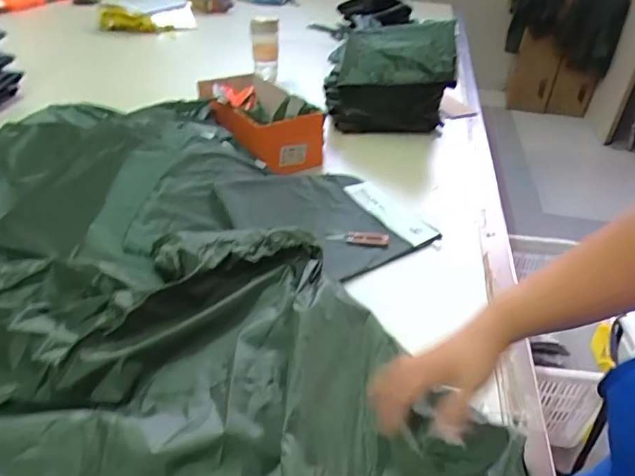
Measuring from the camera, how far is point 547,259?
5.589 ft

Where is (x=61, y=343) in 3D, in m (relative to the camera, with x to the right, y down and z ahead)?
(-0.294, 0.121, 0.571)

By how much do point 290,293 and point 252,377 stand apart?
13.1 cm

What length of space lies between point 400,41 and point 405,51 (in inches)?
1.21

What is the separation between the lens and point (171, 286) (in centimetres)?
60.2

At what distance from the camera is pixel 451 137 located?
135.0cm

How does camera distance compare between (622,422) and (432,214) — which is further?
(432,214)

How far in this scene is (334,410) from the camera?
51.8cm

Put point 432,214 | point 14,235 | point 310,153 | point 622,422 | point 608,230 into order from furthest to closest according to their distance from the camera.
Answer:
point 310,153
point 432,214
point 14,235
point 608,230
point 622,422

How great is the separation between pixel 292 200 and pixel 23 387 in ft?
1.517

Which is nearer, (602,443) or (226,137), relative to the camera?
(226,137)

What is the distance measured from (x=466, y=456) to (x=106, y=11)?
1.725 meters

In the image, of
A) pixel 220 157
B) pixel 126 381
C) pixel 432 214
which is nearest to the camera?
pixel 126 381

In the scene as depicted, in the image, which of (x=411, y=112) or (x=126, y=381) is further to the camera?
(x=411, y=112)

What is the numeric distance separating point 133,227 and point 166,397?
0.268m

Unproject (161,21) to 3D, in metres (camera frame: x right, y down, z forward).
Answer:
(-0.569, -0.797, 1.782)

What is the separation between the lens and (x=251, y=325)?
0.613 meters

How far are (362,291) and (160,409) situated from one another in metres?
0.539

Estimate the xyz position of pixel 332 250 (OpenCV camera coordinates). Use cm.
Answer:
(2.6, 2.0, 77.8)

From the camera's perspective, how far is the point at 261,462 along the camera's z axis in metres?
0.482

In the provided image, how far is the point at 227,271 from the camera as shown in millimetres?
663

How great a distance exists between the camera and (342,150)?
1183mm

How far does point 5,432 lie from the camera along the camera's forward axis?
48.9cm
